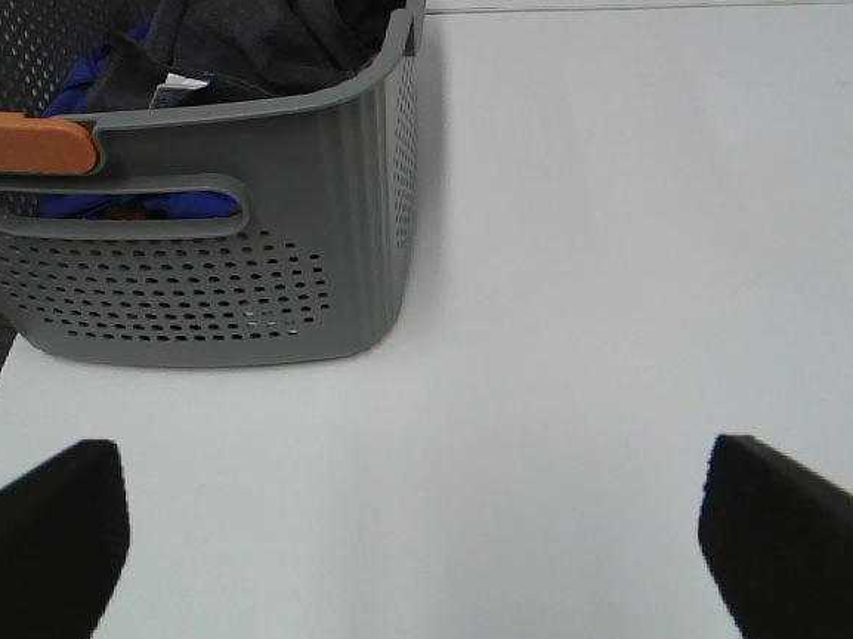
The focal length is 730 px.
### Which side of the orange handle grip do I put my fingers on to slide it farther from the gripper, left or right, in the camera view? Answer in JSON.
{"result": "right"}

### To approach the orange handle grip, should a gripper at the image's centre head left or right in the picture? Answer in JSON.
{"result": "left"}

